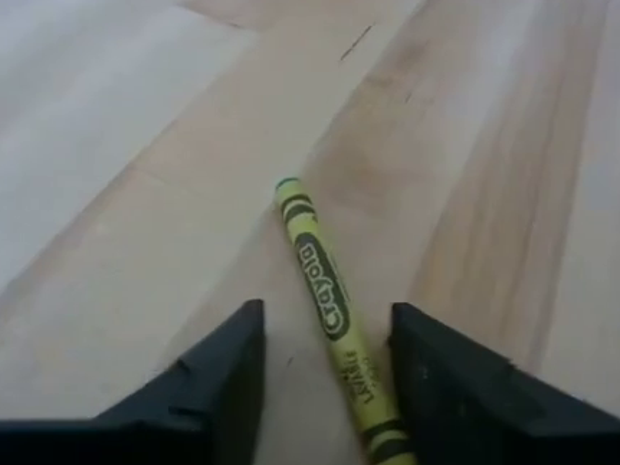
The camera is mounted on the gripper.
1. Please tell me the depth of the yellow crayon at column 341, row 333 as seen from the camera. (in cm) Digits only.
10.0
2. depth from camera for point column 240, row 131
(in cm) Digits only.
13.7
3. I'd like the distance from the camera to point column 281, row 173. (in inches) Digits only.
5.1
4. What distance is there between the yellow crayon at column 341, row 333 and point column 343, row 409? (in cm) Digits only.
1.5
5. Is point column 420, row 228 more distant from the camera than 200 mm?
no
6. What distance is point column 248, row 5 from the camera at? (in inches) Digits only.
6.9
